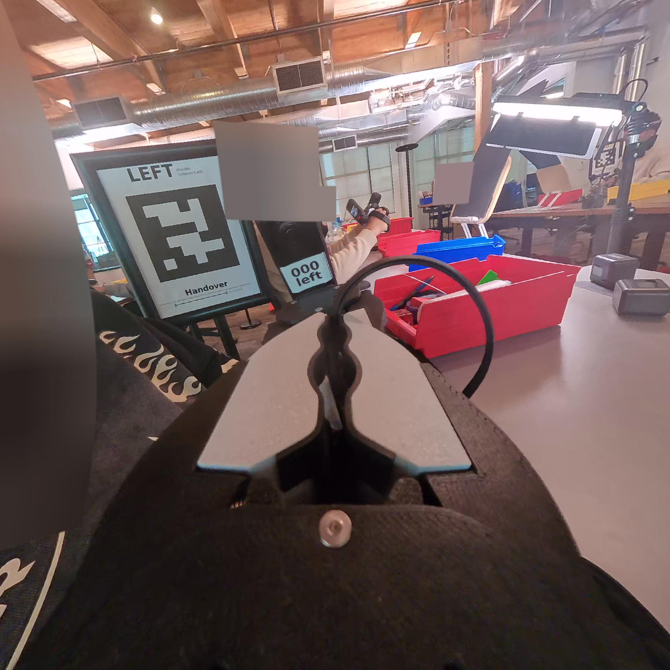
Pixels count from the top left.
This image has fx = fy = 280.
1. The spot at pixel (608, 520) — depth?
Its depth is about 215 millimeters.
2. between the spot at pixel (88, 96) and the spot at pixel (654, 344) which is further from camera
The spot at pixel (88, 96), I'd say.
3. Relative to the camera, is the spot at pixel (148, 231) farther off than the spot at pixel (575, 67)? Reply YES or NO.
NO
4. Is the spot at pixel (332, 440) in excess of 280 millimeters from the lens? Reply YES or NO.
NO
